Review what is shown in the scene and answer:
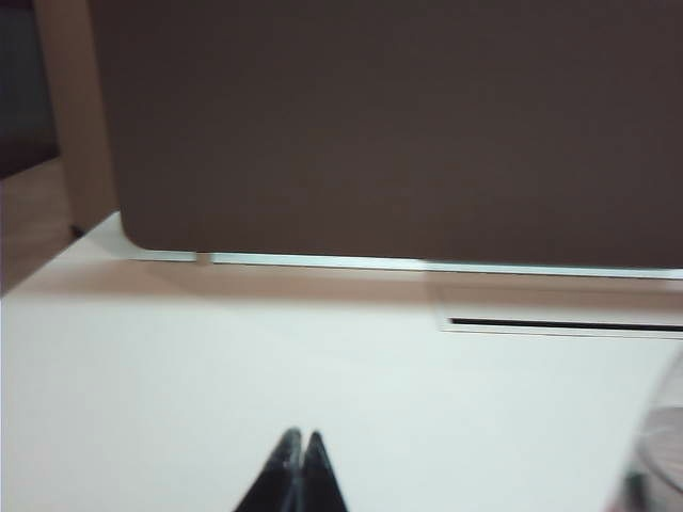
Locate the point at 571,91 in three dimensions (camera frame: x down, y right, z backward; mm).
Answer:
(-184, 244, -539)

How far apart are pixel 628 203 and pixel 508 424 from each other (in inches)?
14.14

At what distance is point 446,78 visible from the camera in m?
0.532

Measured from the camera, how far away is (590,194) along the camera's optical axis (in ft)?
1.972

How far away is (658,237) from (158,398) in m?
0.622

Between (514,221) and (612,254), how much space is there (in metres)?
0.144

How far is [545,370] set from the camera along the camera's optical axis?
477mm

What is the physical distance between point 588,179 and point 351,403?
15.79 inches

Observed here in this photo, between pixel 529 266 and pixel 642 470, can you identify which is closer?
pixel 642 470

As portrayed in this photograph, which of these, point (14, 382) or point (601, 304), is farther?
point (601, 304)

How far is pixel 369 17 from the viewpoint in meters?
0.504

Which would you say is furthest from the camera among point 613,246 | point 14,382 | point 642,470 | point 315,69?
point 613,246

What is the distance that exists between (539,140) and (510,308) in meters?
0.202

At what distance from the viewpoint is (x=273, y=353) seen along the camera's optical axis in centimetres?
48.6

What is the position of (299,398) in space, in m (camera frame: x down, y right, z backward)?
(0.124, -0.045, -0.425)

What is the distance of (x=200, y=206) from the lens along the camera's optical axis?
613 millimetres

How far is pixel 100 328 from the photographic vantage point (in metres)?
0.518

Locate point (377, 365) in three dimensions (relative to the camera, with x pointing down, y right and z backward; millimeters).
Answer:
(106, 26, -474)

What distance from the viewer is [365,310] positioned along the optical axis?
57.0 cm

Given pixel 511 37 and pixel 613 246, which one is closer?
pixel 511 37

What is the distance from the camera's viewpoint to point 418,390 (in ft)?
1.444

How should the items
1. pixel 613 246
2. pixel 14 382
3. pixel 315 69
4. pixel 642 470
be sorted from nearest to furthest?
pixel 642 470 < pixel 14 382 < pixel 315 69 < pixel 613 246

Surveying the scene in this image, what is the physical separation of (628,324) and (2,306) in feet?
2.350
